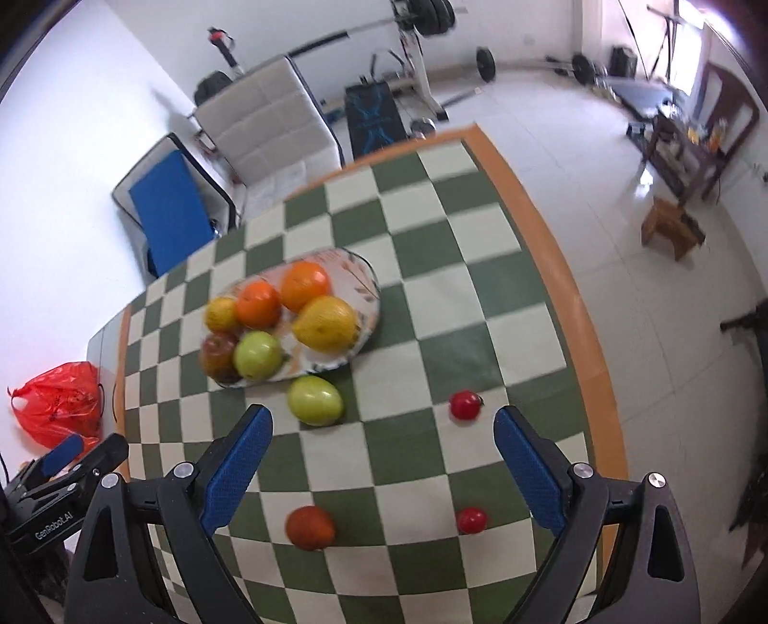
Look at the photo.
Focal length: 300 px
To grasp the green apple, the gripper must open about 6 cm.
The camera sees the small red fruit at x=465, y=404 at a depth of 27 cm.
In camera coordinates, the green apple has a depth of 29 cm.
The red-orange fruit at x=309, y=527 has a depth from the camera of 25 cm.
